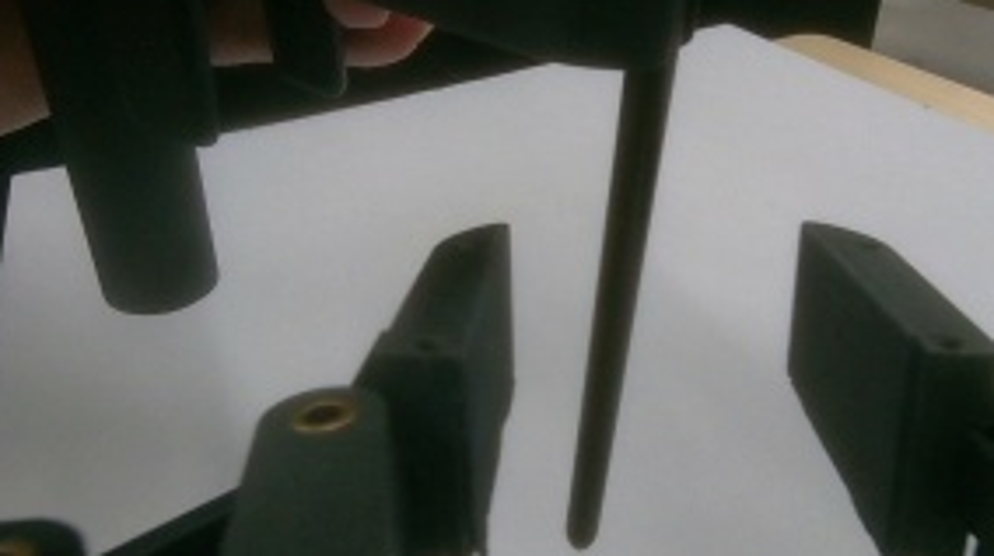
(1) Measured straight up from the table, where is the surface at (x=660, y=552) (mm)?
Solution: Its height is 0 millimetres.
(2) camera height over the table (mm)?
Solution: The camera is at 195 millimetres.
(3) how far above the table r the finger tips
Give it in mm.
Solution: I'd estimate 128 millimetres.
